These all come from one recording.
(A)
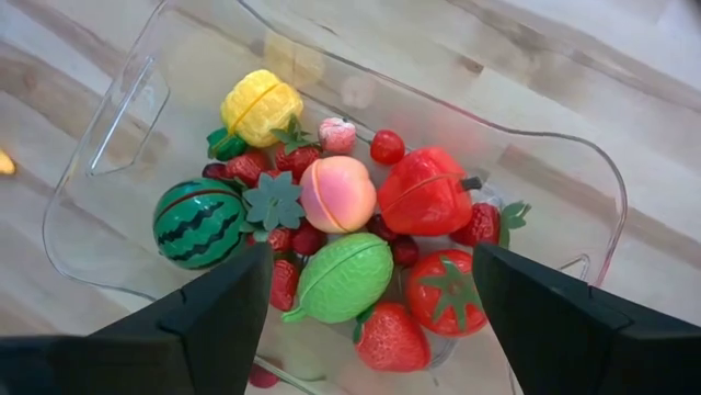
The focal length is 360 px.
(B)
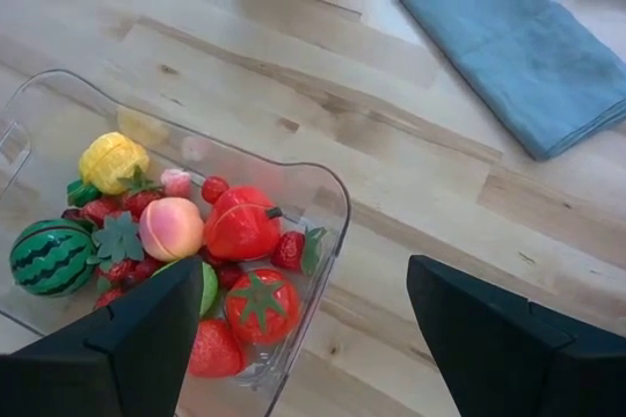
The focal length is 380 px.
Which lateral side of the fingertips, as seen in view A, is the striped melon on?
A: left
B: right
A
